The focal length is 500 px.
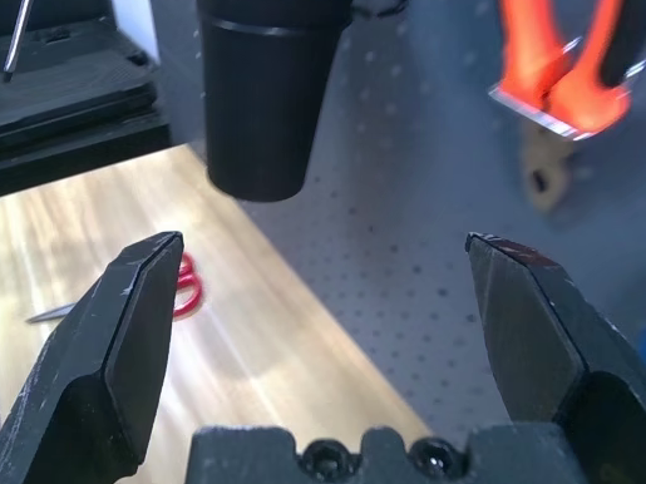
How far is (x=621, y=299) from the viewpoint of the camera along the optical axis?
0.744 ft

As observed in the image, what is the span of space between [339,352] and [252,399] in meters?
0.09

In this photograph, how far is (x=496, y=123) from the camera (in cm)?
24.8

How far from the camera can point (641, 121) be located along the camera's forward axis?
0.637 ft

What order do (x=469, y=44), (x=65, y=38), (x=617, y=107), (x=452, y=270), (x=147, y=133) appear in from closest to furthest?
(x=617, y=107) → (x=469, y=44) → (x=452, y=270) → (x=147, y=133) → (x=65, y=38)

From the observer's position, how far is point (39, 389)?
7.2 centimetres

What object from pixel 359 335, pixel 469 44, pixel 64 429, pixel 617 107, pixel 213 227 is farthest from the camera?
pixel 213 227

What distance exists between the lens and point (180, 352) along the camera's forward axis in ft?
1.45

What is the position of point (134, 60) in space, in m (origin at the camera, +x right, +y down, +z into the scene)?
(-0.473, -0.458, 1.201)

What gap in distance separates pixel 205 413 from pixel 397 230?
21.3 cm

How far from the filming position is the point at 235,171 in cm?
28.0

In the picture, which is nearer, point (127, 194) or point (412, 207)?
point (412, 207)

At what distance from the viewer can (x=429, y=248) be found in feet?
1.07

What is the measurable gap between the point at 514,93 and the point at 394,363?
26.7cm

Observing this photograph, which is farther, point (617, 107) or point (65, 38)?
point (65, 38)

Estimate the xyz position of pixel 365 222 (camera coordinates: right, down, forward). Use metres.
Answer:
(0.032, -0.015, 0.378)

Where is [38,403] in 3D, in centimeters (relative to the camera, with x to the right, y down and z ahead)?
(-4.2, 2.4, 7.0)

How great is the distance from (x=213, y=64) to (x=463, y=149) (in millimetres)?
140

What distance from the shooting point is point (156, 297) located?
10.3 cm

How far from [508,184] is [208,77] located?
0.540ft

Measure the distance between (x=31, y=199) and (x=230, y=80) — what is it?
46.4 cm

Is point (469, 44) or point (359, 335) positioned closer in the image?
point (469, 44)

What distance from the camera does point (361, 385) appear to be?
1.409 ft
